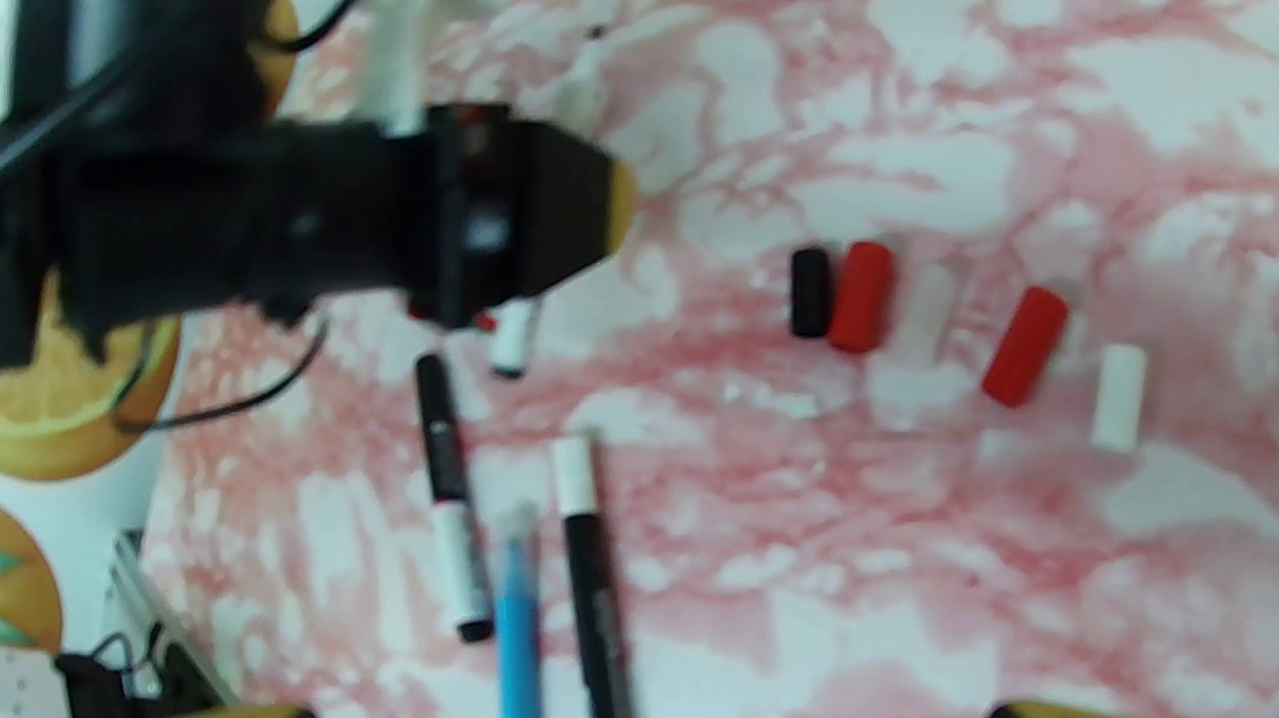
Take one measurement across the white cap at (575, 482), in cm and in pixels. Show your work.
Actual span ≈ 3.2 cm
Endpoints: (569, 436), (579, 514)
Span in pixels = √((579 − 569)² + (514 − 436)²) = 79 px
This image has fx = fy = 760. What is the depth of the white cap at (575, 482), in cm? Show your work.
Depth = focal length × actual span / span in pixels = 760 × 3.2 / 79 = 30.8 cm
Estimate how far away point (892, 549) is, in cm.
23.6
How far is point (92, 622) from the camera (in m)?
0.595
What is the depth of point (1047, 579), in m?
0.206
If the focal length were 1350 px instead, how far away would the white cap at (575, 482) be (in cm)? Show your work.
Depth = focal length × actual span / span in pixels = 1350 × 3.2 / 79 = 54.7 cm
